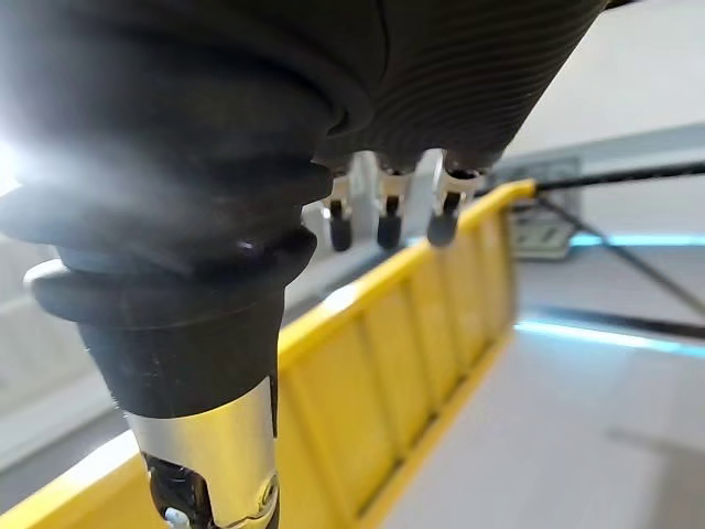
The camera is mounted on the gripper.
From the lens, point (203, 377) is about seven centimetres away.
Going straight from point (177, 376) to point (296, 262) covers three centimetres.
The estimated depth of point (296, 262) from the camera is seven centimetres.
